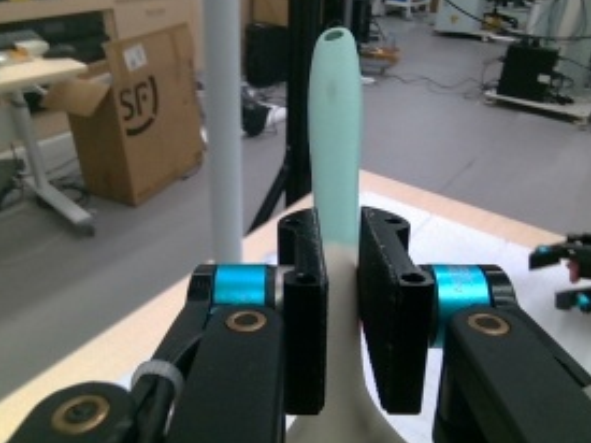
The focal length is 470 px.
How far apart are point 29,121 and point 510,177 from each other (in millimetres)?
2245

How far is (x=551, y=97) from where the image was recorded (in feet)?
10.71

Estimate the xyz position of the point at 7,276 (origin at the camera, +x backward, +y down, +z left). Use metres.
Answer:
(-1.597, 0.190, 0.996)

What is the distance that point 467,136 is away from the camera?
286.7 centimetres

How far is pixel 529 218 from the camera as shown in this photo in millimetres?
2070

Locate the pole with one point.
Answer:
(222,106)

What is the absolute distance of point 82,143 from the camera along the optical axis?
1.93 meters

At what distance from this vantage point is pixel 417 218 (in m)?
0.79

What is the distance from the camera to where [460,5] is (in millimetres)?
5244

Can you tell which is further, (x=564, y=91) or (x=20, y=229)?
(x=564, y=91)

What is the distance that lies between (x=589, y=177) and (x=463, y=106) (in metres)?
1.14

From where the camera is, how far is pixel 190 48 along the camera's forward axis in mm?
2105

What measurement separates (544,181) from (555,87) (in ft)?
4.18

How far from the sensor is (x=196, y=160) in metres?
2.37

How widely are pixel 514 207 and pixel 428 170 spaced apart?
0.48 metres

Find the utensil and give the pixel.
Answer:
(334, 130)

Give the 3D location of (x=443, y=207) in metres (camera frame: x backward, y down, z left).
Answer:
(-0.845, -0.025, -0.268)

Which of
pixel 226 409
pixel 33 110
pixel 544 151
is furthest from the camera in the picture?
pixel 544 151

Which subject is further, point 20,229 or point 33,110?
point 33,110
